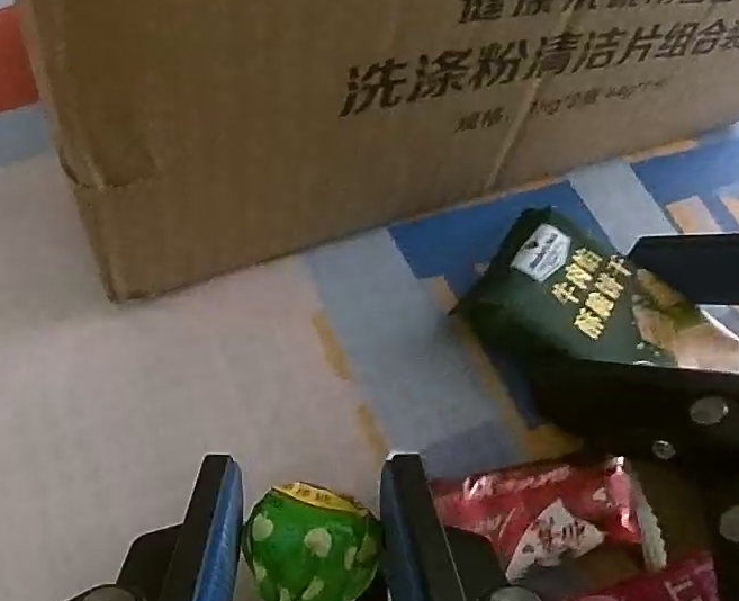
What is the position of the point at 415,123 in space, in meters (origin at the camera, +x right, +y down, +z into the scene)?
(0.010, -0.038, 0.144)

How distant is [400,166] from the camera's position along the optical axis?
15.5 centimetres

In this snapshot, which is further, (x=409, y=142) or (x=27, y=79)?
(x=27, y=79)

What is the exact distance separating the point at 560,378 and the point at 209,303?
0.269 ft

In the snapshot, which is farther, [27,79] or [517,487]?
[27,79]

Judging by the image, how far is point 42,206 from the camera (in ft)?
0.552

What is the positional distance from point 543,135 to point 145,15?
0.114 meters

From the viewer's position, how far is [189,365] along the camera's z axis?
5.97 inches

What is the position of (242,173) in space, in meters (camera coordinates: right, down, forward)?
(-0.025, -0.025, 0.132)

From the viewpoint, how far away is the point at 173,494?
0.136 metres

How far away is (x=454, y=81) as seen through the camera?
0.447 ft

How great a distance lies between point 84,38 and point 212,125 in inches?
1.25

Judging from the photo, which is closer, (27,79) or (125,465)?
(125,465)

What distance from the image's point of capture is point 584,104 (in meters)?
0.167

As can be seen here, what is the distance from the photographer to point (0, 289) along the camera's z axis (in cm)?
15.4

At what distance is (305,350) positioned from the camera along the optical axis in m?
0.158

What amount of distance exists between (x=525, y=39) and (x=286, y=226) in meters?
0.067

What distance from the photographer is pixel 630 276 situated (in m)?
0.160

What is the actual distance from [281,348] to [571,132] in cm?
9.6

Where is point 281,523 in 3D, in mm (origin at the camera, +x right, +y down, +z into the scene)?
(-14, 37, 108)

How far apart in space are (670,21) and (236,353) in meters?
0.133

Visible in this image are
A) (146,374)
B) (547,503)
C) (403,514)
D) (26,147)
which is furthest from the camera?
(26,147)

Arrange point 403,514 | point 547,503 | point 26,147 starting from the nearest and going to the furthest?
point 403,514 → point 547,503 → point 26,147
